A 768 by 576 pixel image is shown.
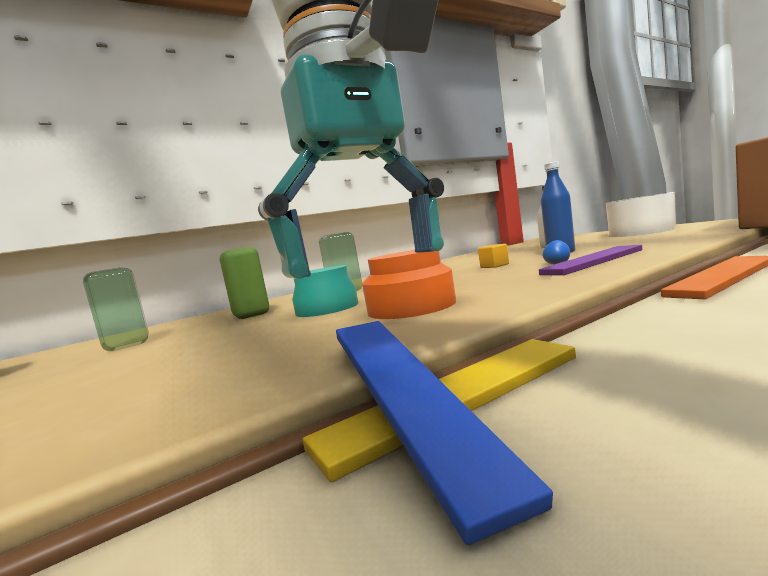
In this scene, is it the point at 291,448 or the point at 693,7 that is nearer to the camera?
the point at 291,448

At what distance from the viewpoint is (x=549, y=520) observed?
18.0 centimetres

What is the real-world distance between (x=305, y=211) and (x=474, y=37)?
2.840ft

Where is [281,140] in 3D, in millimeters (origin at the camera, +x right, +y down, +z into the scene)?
(-273, -392, 999)

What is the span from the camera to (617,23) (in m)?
1.620

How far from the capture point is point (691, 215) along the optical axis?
233.1 cm

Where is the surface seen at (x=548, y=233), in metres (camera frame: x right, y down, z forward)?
(0.401, -0.133, 0.917)

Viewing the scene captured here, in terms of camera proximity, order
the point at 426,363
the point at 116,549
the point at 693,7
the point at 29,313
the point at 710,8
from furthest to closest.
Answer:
1. the point at 693,7
2. the point at 710,8
3. the point at 29,313
4. the point at 426,363
5. the point at 116,549

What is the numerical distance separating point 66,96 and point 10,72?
0.288 ft

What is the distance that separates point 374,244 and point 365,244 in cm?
3.3

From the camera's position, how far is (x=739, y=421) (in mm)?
229

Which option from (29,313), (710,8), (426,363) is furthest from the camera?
(710,8)

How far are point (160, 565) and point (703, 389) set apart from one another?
36.0 centimetres

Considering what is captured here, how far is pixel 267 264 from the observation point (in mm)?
1064

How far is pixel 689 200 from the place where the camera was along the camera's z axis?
2.323 metres

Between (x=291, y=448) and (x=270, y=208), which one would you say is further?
(x=291, y=448)

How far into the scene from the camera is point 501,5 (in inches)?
47.16

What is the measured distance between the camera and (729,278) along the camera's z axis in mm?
509

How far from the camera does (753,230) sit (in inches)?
30.96

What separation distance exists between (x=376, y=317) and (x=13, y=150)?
80.3 centimetres

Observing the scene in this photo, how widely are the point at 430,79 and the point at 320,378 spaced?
1.152m

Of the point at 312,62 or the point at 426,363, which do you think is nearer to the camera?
the point at 312,62

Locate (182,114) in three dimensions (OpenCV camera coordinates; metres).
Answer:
(-0.472, -0.407, 0.881)
